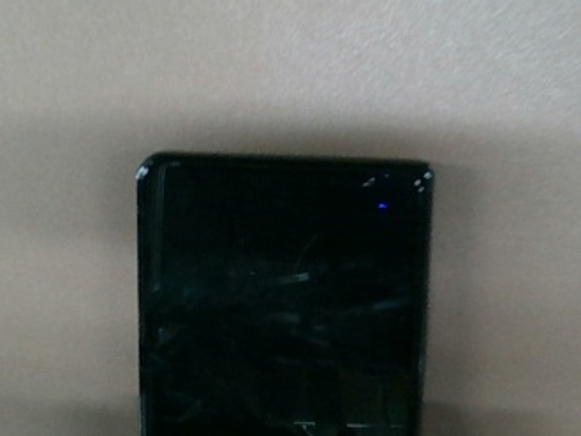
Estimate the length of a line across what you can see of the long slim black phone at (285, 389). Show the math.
Physical size ≈ 6.6 cm
Opposite edges: (141, 389), (419, 389)
Apparent size = 419 − 141 = 278 px
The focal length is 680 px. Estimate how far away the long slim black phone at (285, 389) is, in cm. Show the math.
Distance from the camera = focal length × physical size ÷ apparent size = 680 × 6.6 ÷ 278 = 16.1 cm
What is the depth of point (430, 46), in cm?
15.9
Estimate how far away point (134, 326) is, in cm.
17.7
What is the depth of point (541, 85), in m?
0.16
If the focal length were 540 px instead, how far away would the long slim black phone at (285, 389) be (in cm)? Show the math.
Distance from the camera = focal length × physical size ÷ apparent size = 540 × 6.6 ÷ 278 = 12.8 cm
